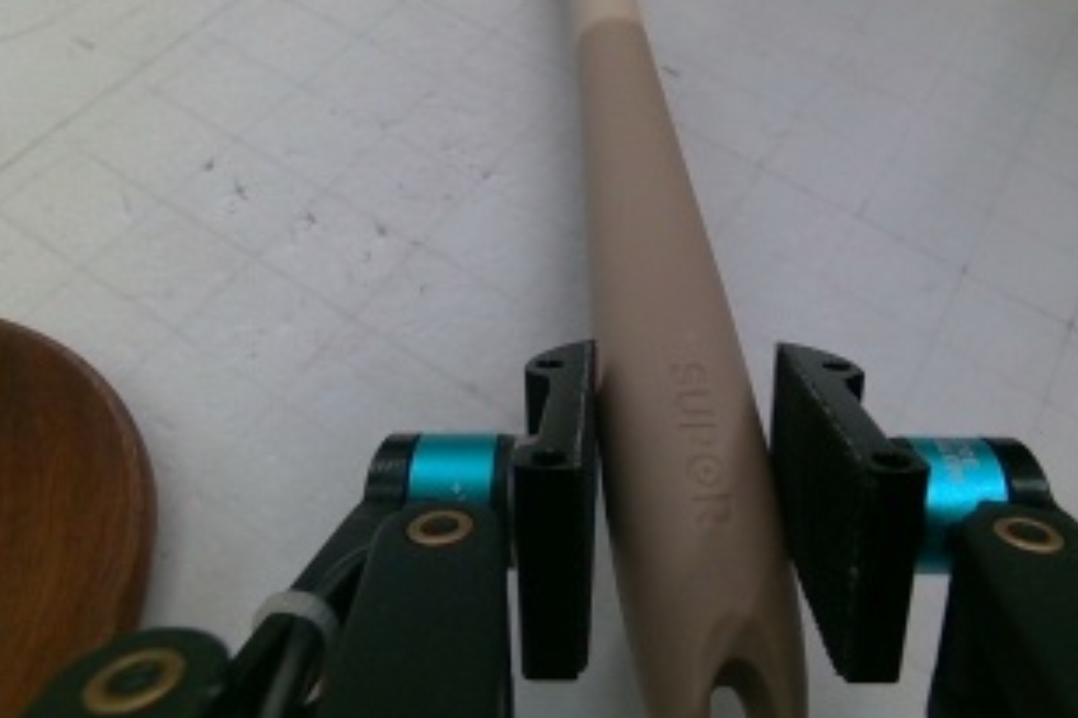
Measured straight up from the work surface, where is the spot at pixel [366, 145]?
0.0 centimeters
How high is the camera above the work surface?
12.5 centimeters
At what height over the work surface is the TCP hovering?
2.2 centimeters
